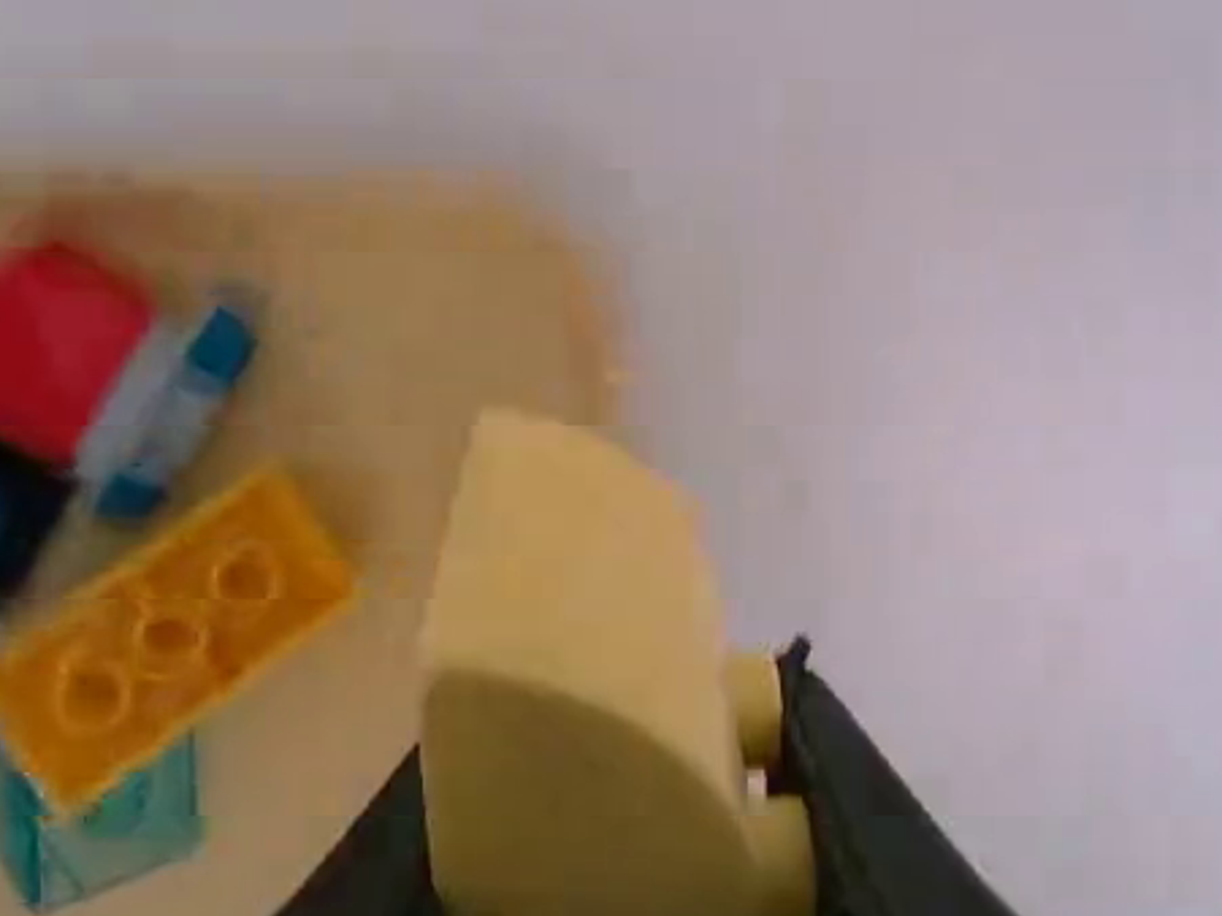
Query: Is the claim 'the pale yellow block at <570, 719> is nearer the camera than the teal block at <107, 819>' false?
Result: No
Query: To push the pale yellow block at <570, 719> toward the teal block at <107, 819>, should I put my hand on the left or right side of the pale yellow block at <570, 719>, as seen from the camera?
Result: Right
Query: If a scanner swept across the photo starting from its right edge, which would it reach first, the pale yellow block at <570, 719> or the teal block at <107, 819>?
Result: The pale yellow block
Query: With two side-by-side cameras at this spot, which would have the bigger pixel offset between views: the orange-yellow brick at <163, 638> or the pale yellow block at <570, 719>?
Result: The pale yellow block
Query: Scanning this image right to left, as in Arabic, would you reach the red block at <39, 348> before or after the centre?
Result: After
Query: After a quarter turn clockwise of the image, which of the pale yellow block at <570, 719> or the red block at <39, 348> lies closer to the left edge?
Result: The pale yellow block
